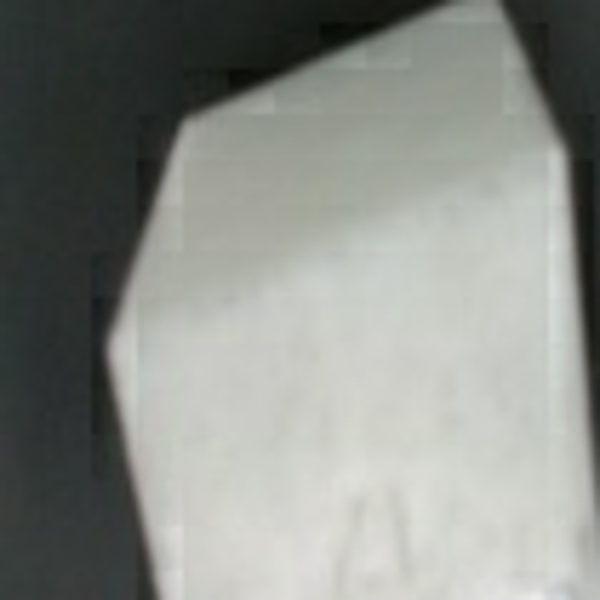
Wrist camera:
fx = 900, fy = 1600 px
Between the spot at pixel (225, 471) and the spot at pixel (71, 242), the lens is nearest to the spot at pixel (225, 471).
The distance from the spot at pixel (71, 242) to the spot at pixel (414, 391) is 41 millimetres.
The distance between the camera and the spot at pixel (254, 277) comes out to 65 millimetres.
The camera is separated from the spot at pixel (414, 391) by 66 millimetres.
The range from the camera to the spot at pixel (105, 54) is 88 millimetres.
